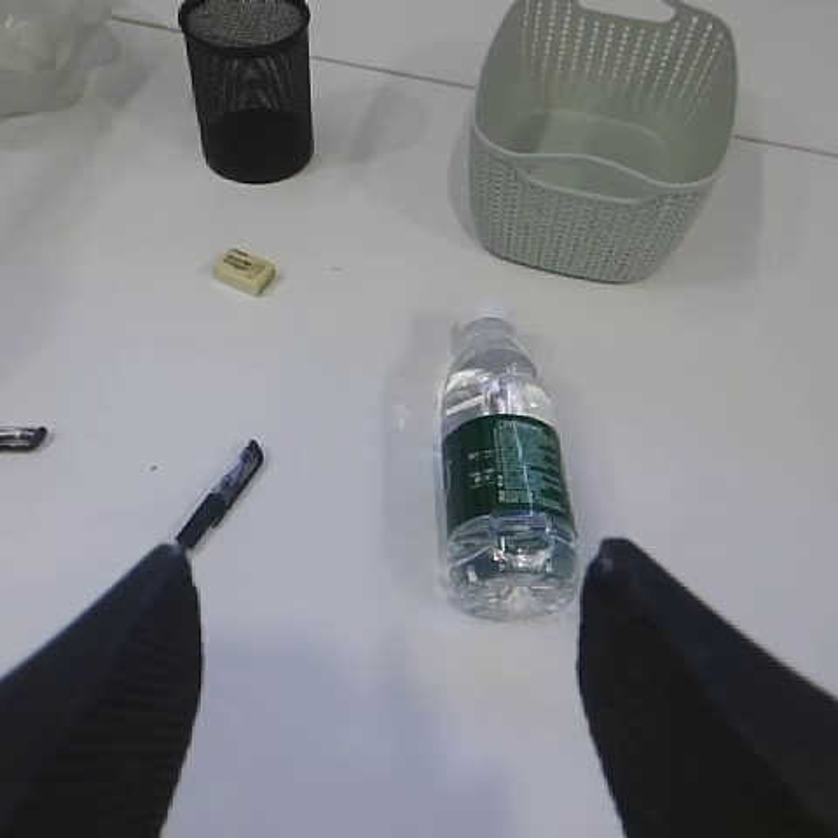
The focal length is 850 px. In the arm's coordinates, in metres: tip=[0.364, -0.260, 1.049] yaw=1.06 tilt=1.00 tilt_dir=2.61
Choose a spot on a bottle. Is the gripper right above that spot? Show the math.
Bottle: at (508, 514)
Where the gripper would land: (354, 813)
Gap right in the picture ≈ 0.066 m
Gap up in the picture ≈ 0.113 m
Picture right, in the arm's axes = (cos(yaw), sin(yaw)) = (cos(1.06), sin(1.06)) = (0.489, 0.872)
Picture up, in the arm's axes = (-sin(yaw), cos(yaw)) = (-0.872, 0.489)
Move = gap right · picture right + gap up · picture up = 0.066 · (0.489, 0.872) + 0.113 · (-0.872, 0.489) = (-0.066, 0.113) m
Goal = tip + move = (0.364, -0.260) + (-0.066, 0.113) = (0.298, -0.147) m
Length of the move = √((-0.066)² + 0.113²) = 0.131 m
Lined up (within 0.02 m)? 0.131 ≥ 0.02, so no
